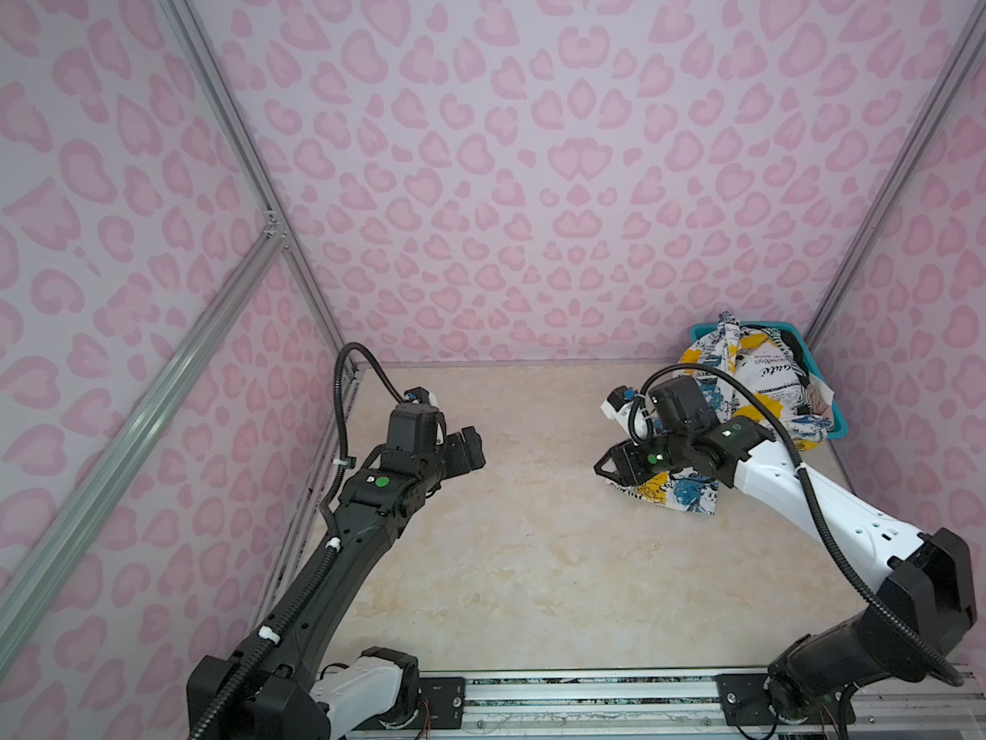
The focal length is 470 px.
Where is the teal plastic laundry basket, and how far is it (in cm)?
(697, 332), 115.6 cm
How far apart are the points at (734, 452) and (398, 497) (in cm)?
39.6
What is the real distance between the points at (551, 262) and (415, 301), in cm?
33.8
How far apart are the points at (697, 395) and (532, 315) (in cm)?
60.6
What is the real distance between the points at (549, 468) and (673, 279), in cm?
51.7
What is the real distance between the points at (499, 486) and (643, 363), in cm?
51.4
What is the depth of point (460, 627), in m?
0.830
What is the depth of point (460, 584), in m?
0.872
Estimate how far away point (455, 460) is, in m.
0.723
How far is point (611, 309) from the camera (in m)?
1.143
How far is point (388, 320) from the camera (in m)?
1.165
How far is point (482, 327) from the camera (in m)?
1.182
